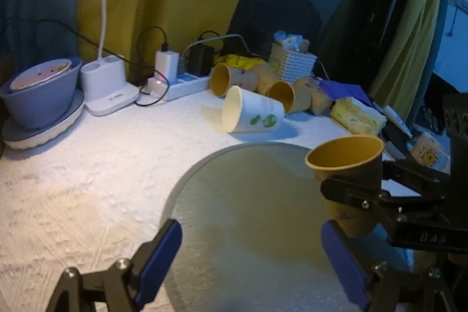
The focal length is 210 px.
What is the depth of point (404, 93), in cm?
87.2
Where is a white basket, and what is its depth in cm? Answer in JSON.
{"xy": [291, 65], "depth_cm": 47.9}
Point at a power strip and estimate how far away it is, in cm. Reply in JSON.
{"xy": [186, 83], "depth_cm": 37.3}
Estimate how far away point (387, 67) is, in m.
0.835
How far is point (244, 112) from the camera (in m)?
0.282
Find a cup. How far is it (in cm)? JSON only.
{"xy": [248, 111], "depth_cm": 28.5}
